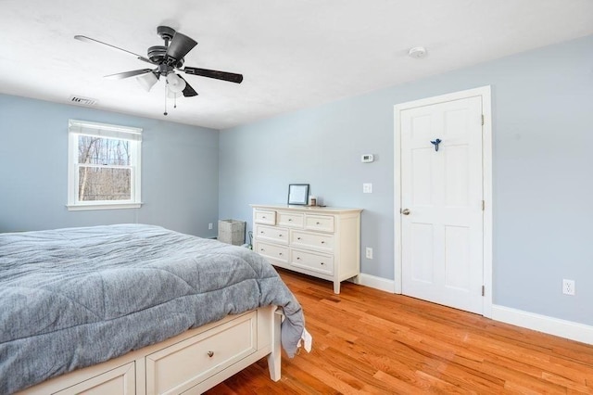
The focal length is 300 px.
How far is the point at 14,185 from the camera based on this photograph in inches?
141

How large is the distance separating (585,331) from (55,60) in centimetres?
479

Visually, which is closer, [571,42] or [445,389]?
[445,389]

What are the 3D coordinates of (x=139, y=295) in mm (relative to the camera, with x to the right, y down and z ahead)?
(-656, 408, 1232)

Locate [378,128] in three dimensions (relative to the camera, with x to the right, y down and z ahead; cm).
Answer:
(92, -78, 332)

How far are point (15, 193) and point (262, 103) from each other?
321cm

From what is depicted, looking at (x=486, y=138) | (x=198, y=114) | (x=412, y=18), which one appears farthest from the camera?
(x=198, y=114)

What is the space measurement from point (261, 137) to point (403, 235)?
2.72 metres

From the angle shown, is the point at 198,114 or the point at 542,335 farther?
the point at 198,114

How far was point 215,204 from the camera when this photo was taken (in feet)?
18.3

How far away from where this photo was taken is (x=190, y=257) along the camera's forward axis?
1562 millimetres

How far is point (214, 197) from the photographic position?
556 cm

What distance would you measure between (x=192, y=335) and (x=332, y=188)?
2674mm

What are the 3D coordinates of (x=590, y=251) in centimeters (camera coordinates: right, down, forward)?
(216, 40, 216)

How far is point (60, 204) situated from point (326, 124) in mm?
3662

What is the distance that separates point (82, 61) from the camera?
261 cm

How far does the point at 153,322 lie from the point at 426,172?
106 inches

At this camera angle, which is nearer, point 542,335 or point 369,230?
point 542,335

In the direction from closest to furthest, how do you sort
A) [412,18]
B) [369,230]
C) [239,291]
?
[239,291] → [412,18] → [369,230]

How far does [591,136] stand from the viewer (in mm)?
2160

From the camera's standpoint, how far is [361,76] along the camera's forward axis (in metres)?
2.95

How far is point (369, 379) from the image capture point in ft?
5.79

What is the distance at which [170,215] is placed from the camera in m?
4.97
